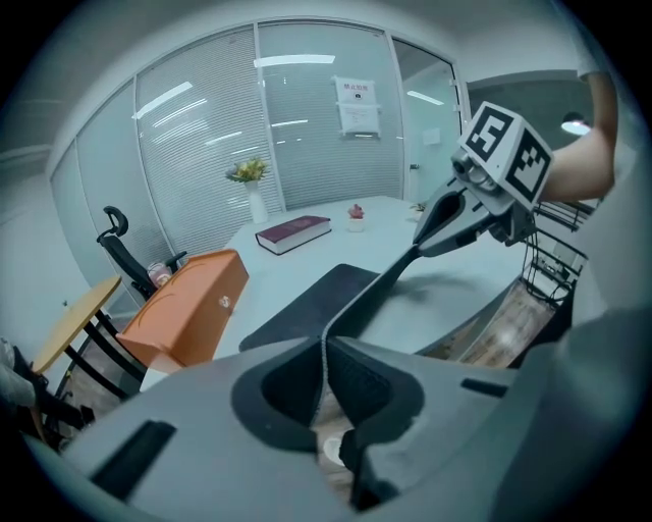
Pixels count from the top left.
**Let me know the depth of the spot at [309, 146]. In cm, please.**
The spot at [309, 146] sits about 96.0 centimetres away.

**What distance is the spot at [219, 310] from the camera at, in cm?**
About 21.6 centimetres.

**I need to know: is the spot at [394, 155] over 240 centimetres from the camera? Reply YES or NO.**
NO

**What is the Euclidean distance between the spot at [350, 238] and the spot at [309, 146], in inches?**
Just about 36.5 inches.

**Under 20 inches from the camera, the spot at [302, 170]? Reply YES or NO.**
NO

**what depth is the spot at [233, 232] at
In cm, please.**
Around 111.7 centimetres.

